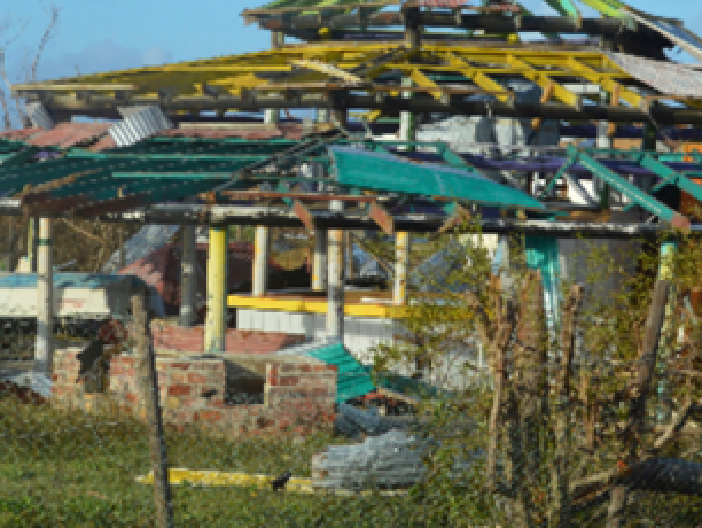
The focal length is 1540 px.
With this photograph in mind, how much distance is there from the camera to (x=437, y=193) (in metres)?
12.7

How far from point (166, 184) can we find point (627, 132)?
848 centimetres

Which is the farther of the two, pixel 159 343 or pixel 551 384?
pixel 159 343

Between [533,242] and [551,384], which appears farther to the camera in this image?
[533,242]

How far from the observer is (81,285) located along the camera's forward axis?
69.3 feet

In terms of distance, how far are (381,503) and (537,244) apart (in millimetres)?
5594

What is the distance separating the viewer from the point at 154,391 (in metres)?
8.06

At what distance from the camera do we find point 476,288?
8084mm

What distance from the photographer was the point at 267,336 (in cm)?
1992

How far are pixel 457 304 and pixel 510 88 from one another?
285 inches

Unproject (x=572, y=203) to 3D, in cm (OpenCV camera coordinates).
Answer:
(232, -64, 1622)

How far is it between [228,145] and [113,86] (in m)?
2.44

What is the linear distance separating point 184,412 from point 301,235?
36.4 ft

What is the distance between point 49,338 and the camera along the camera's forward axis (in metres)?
17.5

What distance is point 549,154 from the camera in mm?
16423

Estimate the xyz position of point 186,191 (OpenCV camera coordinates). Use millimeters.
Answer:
(-1437, -634, 13470)

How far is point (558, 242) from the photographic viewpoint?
631 inches

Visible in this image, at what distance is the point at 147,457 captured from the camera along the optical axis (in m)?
13.0

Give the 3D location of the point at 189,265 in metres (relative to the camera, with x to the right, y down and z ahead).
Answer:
(-2.05, 0.01, 19.52)

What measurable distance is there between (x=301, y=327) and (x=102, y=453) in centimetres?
778

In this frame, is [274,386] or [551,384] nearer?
[551,384]

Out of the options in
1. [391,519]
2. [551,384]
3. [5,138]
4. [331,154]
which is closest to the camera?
[551,384]

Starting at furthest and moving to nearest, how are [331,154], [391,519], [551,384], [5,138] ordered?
1. [5,138]
2. [331,154]
3. [391,519]
4. [551,384]
